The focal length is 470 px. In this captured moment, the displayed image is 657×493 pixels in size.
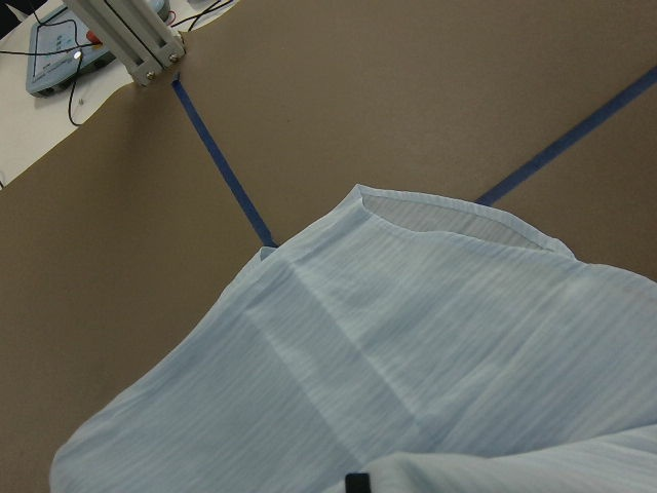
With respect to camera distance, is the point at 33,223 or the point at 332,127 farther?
the point at 33,223

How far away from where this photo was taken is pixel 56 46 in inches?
33.85

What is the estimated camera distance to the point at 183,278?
40.1 centimetres

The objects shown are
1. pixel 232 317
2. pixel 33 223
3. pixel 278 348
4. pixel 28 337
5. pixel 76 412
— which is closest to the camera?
pixel 278 348

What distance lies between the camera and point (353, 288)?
0.332 metres

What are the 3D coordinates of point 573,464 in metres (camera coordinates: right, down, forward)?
(0.117, 0.106, 0.228)

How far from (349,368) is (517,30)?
299mm

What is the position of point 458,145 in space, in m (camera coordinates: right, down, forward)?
(0.097, -0.075, 0.357)

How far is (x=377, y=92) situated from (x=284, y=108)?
0.297 ft

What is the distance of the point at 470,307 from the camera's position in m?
0.294

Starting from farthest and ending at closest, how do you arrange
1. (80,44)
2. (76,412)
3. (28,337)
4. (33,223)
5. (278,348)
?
1. (80,44)
2. (33,223)
3. (28,337)
4. (76,412)
5. (278,348)

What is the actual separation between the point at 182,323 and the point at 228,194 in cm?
11.9

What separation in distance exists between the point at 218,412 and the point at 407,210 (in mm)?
195

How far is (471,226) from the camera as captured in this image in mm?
318

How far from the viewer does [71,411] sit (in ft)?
1.256

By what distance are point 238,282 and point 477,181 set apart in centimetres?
19.4

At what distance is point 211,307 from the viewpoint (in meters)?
0.367

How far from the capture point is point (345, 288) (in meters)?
0.335

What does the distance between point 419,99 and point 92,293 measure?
33.6 centimetres

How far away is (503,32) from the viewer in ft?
1.271

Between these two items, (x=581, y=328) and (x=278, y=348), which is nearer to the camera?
(x=581, y=328)

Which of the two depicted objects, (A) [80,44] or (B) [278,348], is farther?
(A) [80,44]

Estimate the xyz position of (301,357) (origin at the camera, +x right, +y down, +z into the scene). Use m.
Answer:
(-0.019, 0.077, 0.322)
